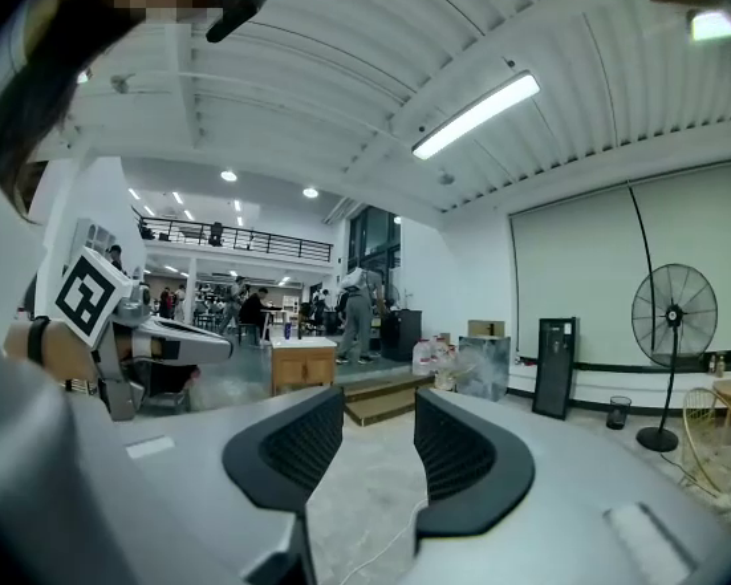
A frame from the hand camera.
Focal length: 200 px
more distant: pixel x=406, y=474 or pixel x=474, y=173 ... Pixel x=474, y=173.
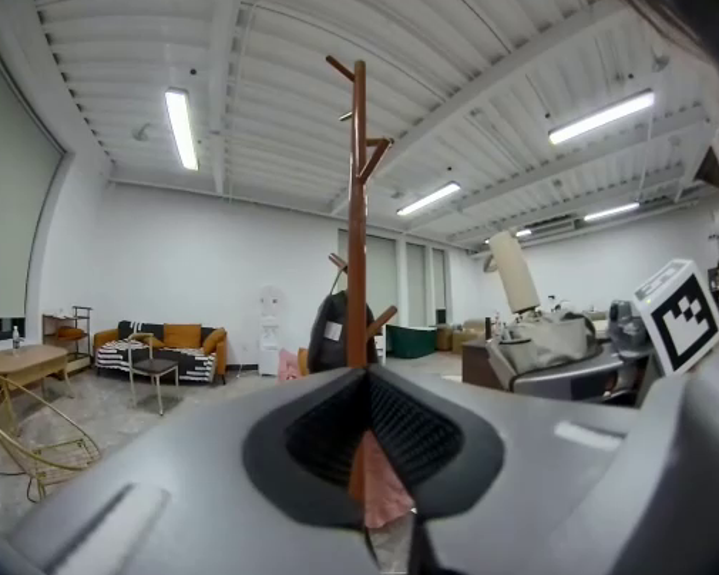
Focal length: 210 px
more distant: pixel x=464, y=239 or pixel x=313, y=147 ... Pixel x=464, y=239.
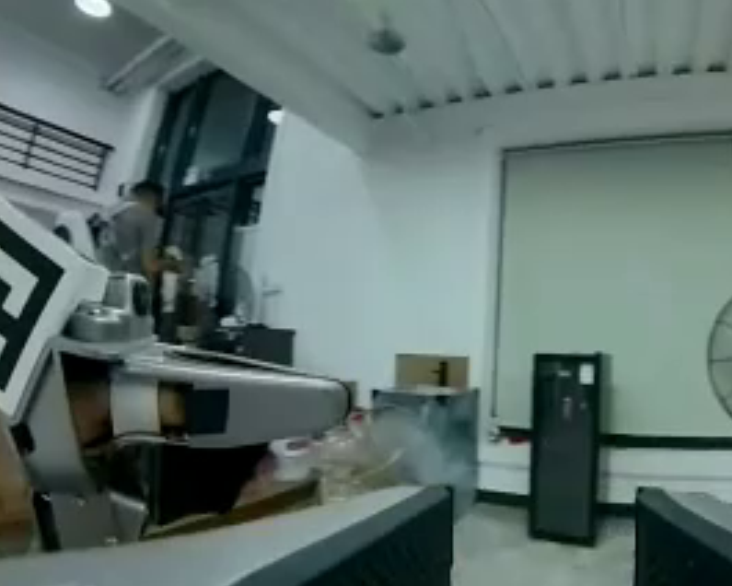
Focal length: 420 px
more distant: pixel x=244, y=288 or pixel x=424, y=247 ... Pixel x=244, y=288.
